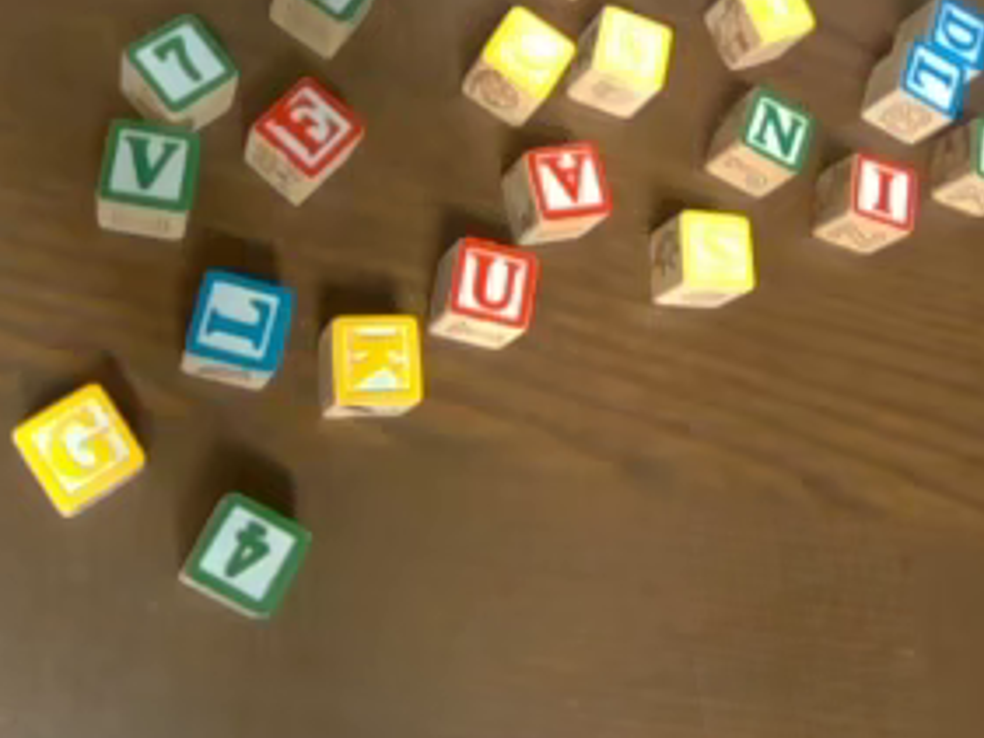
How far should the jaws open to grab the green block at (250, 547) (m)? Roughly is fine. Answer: 0.03
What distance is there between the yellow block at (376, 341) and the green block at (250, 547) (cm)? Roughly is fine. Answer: 8
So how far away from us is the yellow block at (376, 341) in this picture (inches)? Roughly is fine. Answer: 15
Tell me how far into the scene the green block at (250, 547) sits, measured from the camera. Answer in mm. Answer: 359
